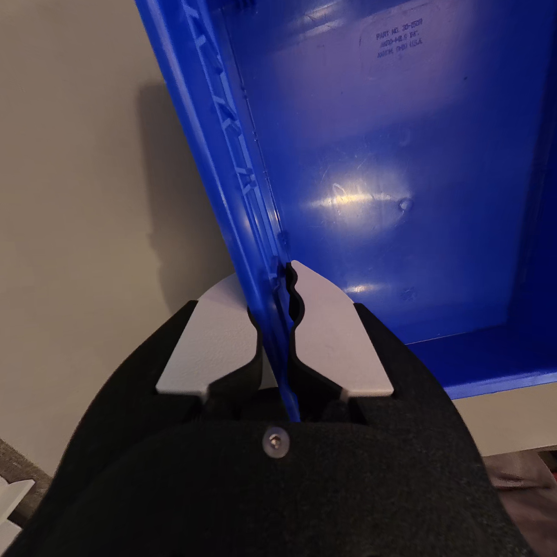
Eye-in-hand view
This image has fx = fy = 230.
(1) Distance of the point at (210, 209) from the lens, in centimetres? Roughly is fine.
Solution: 17 cm
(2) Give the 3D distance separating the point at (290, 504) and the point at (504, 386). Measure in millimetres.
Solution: 216 mm
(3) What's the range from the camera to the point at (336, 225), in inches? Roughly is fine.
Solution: 7 in
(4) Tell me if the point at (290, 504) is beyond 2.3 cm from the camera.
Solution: Yes
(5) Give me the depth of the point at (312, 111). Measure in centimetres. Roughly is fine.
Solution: 15 cm
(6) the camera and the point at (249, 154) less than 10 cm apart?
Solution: No
